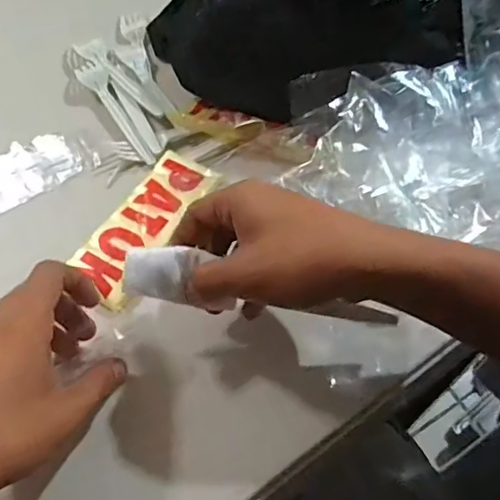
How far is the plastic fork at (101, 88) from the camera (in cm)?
44.9
